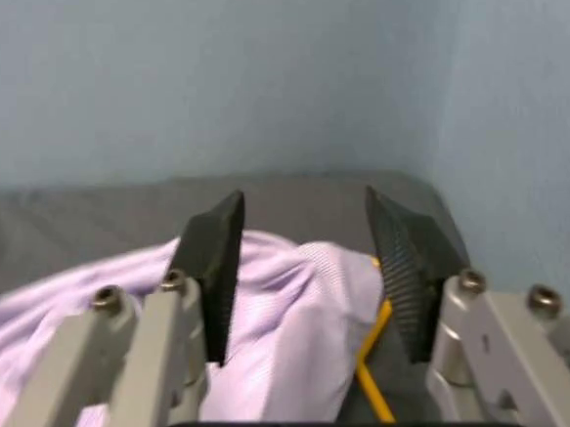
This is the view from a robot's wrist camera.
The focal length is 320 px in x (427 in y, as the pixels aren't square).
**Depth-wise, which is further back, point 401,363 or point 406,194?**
Of point 401,363 and point 406,194, the one sitting further away is point 406,194.

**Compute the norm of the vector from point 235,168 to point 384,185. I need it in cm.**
The distance separating point 235,168 and point 384,185 is roughly 25.4 cm.

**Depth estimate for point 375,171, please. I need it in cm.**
The estimated depth of point 375,171 from the camera is 53.6 cm.

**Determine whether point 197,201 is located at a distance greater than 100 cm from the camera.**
no

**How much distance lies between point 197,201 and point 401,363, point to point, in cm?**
As the crow flies, point 197,201 to point 401,363 is 35.1 cm.

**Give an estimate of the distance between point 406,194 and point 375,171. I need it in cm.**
The estimated distance from point 375,171 to point 406,194 is 6.0 cm.

